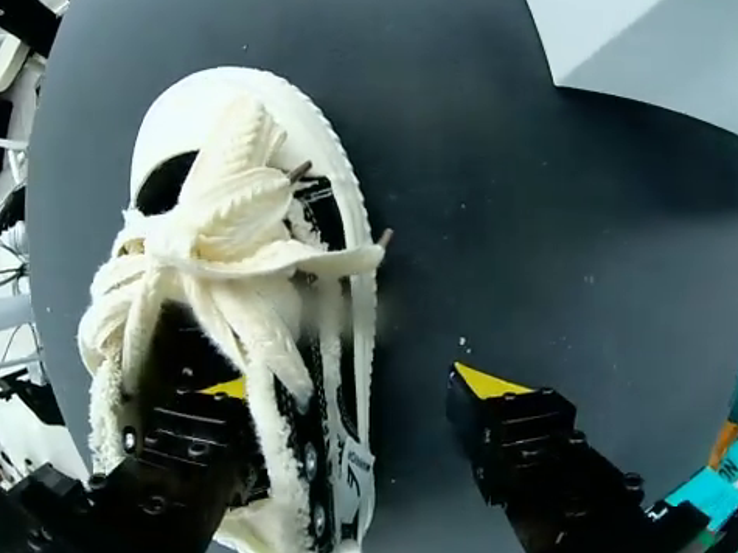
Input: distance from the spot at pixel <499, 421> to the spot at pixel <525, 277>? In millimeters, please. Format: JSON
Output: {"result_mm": 97}
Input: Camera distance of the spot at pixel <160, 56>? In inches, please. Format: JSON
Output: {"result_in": 5.2}
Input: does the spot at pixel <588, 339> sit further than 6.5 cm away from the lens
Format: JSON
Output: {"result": true}
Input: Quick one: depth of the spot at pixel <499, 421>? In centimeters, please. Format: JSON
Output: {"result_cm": 7.1}
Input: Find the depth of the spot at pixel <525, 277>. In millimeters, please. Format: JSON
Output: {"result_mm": 149}
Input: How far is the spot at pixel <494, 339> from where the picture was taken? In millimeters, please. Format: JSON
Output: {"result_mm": 153}
